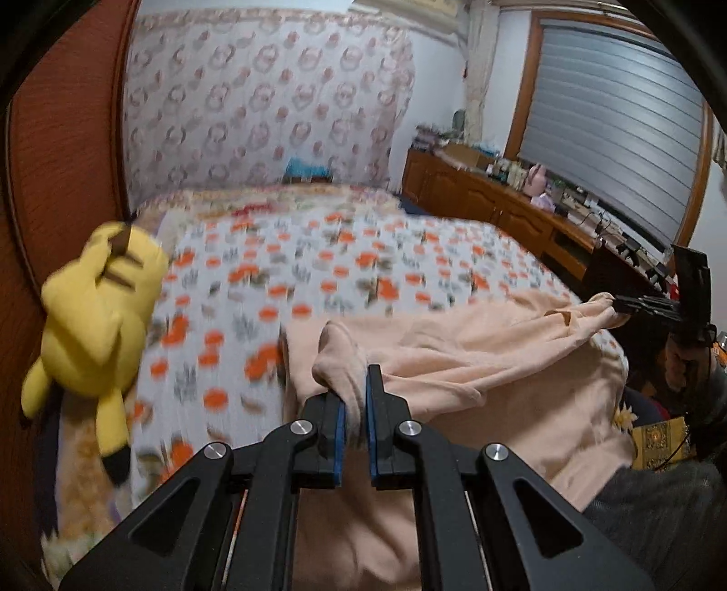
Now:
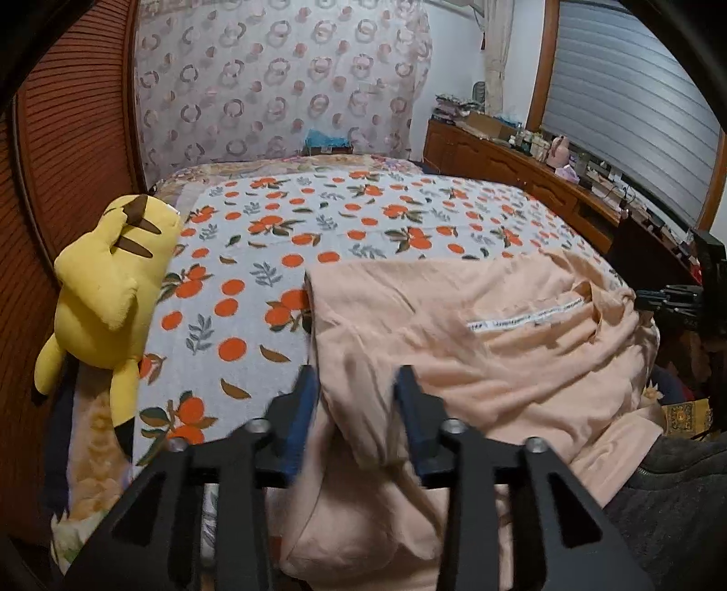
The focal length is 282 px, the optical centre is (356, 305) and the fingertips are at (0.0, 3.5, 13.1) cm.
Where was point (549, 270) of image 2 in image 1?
[512, 315]
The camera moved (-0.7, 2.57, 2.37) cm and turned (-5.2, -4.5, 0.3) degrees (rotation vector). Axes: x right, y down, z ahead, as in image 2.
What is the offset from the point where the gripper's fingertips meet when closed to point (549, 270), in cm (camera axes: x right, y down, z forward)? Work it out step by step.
In image 1: (512, 315)
Lens distortion: too large to triangulate
Depth by eye ~ 24.6 cm
Right of the camera ~ 20.5 cm
Down from the camera ~ -3.8 cm
Offset = (right, down, depth) - fingertips = (20.5, -3.8, 24.6) - (0.0, 3.5, 13.1) = (20.5, -7.3, 11.5) cm
Between the fingers? no
